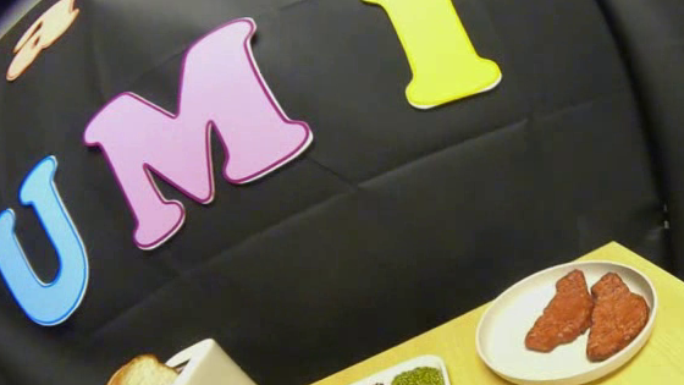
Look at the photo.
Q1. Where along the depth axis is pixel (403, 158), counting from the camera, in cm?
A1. 64.1 cm.

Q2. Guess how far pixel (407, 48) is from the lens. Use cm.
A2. 63.4 cm.

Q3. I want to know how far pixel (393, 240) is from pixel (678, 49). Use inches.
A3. 26.1 in.

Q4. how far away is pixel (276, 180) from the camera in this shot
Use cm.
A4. 64.3 cm.

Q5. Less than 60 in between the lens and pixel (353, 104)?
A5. Yes.

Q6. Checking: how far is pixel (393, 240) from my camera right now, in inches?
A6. 25.4 in.

